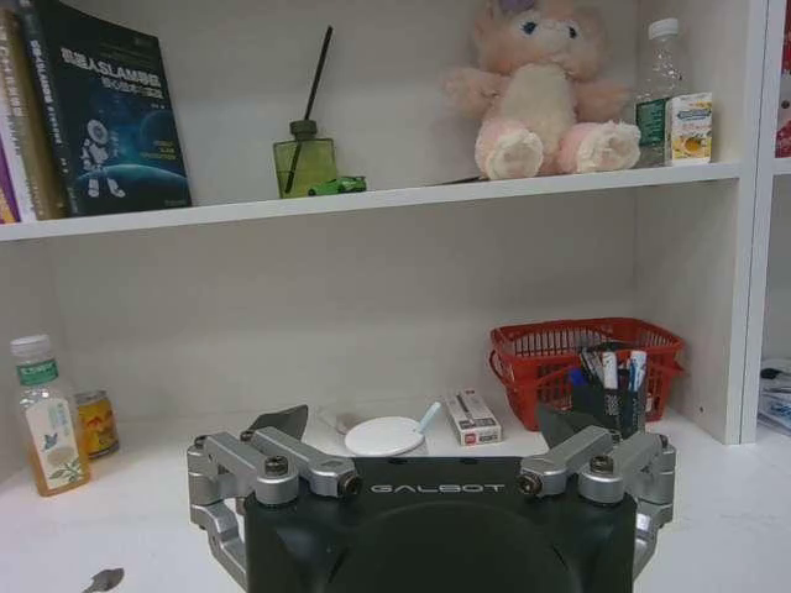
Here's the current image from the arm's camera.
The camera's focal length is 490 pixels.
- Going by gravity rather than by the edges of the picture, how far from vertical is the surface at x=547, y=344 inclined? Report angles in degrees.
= 11
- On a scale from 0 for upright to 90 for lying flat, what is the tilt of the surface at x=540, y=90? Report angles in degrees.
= 30
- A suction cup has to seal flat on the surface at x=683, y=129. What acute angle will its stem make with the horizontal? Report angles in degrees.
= 1
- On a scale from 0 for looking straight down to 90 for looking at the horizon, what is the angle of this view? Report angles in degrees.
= 80
